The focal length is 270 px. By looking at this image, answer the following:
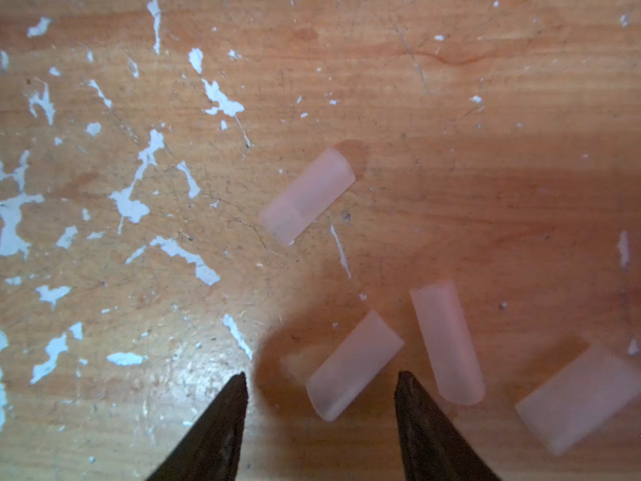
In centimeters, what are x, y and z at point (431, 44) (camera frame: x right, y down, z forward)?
(4.4, -7.3, 10.4)

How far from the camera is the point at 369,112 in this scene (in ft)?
0.346

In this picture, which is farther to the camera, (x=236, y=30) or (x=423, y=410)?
(x=236, y=30)

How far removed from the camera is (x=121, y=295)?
0.364 feet

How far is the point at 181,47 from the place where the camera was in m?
0.111

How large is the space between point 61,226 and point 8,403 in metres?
0.071

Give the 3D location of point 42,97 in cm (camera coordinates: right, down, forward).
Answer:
(-12.0, -5.8, 11.5)

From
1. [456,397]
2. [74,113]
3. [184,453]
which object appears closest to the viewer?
[184,453]

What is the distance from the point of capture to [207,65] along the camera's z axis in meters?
0.110

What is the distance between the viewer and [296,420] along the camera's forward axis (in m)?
0.105

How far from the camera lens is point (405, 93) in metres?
0.105

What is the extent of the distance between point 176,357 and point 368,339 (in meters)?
0.076

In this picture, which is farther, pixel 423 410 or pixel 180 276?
pixel 180 276

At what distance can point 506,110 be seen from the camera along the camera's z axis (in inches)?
4.01

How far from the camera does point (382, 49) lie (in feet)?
0.346

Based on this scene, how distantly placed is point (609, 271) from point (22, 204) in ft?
0.770

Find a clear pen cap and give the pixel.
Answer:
[354, 364]

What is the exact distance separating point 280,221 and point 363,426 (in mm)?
79
